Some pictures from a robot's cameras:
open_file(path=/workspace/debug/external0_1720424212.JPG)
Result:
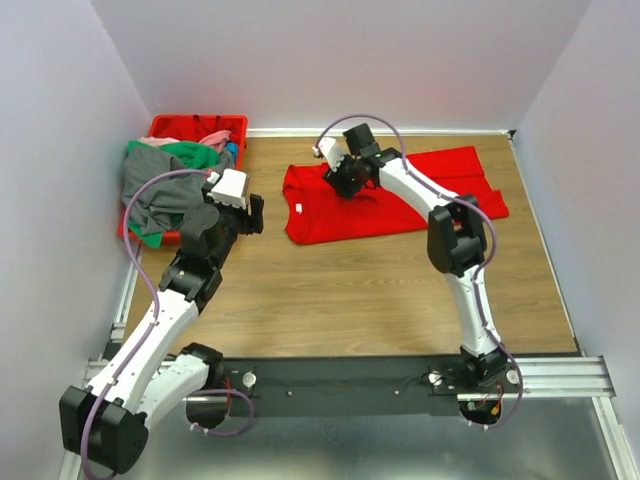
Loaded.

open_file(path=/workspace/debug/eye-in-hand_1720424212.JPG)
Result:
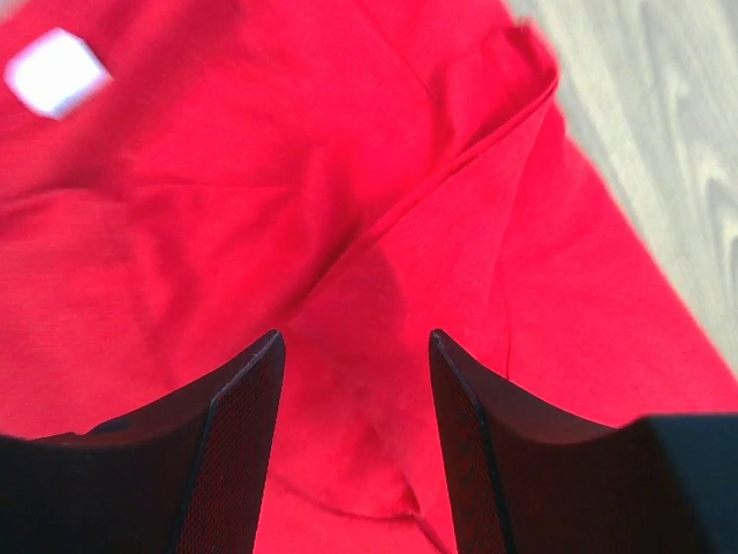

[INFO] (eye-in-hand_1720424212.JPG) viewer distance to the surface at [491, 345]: 20.7 cm
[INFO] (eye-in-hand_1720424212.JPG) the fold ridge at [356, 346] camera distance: 18.5 cm
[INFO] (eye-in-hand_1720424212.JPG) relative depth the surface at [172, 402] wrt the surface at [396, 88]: -8.4 cm
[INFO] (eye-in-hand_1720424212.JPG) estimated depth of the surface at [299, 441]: 19.3 cm
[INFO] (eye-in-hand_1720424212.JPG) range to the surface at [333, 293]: 17.8 cm
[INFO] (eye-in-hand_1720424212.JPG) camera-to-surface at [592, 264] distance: 20.9 cm
